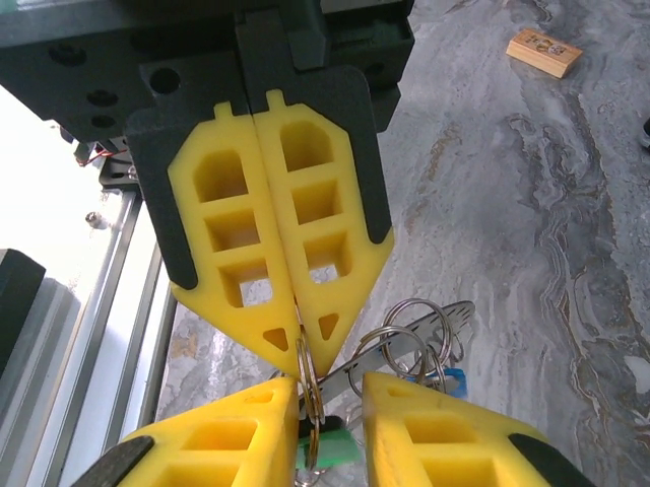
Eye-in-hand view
> If my eyes are on the green key tag at pixel (332, 446) and I'm where the camera is, should I glance left or right to spot the small wooden block at pixel (545, 52)?
Right.
> Would a coin placed midway between the small wooden block at pixel (545, 52) and the green key tag at pixel (332, 446) be on the left of the green key tag at pixel (332, 446) in the photo?
No.
> In a depth image where larger numbers mean farther from the camera, which would have the smaller value, the small wooden block at pixel (545, 52) or the green key tag at pixel (332, 446)?
The green key tag.
> Sorting objects by depth in ascending order, with depth measured from the camera, which comes first, the small wooden block at pixel (545, 52) or the green key tag at pixel (332, 446)?
The green key tag.
> Which of the small wooden block at pixel (545, 52) or the green key tag at pixel (332, 446) has the larger y coordinate if y increases upward in the image?
The small wooden block.
